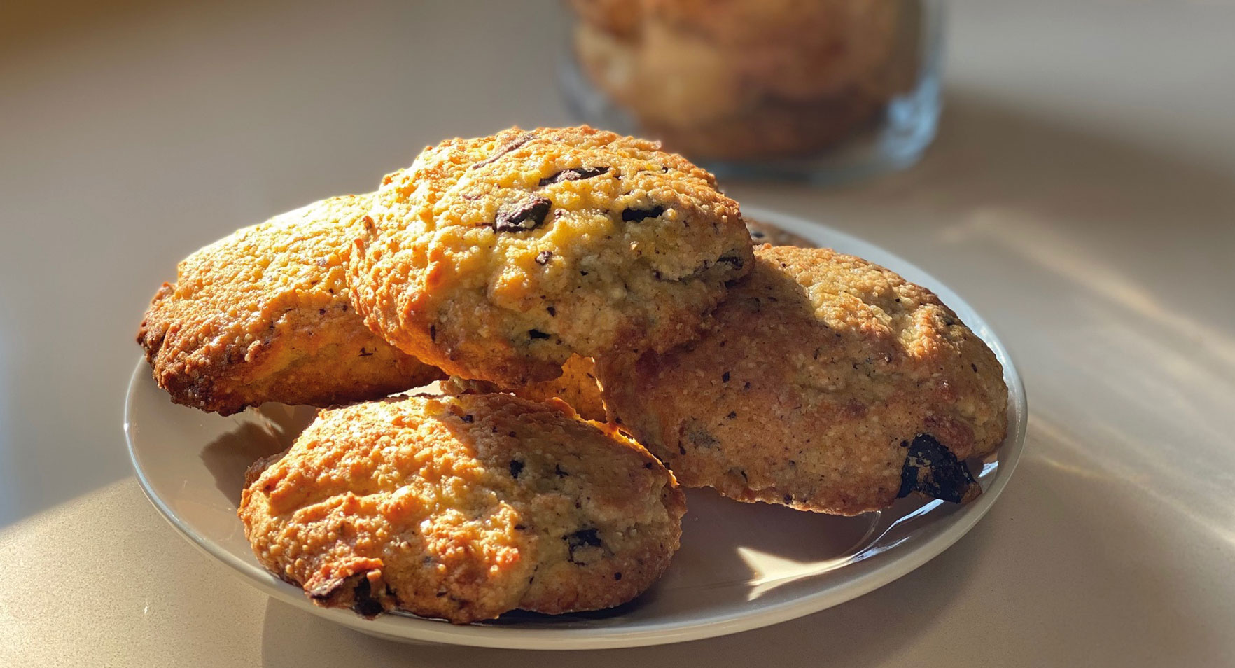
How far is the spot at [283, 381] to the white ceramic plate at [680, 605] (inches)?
about 3.5 inches
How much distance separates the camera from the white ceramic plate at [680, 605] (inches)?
about 11.3 inches
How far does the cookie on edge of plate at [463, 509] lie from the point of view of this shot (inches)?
about 11.2 inches
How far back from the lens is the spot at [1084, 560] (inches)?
about 13.5 inches
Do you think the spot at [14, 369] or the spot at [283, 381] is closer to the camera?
the spot at [283, 381]
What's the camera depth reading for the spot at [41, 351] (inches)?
about 16.9 inches
